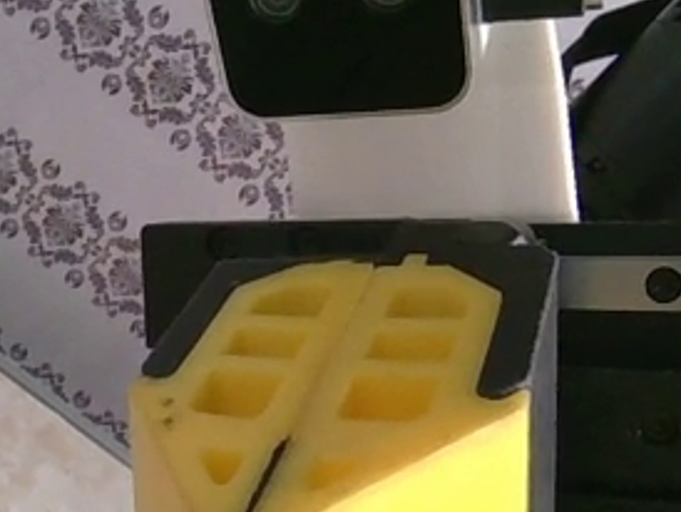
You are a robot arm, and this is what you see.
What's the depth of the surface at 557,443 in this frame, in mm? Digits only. 166
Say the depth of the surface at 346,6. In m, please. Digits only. 0.157
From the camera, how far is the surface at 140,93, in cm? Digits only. 65.8
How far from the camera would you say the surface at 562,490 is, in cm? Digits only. 16.6
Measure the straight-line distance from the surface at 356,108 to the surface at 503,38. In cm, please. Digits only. 2.6
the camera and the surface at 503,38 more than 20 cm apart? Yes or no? No.
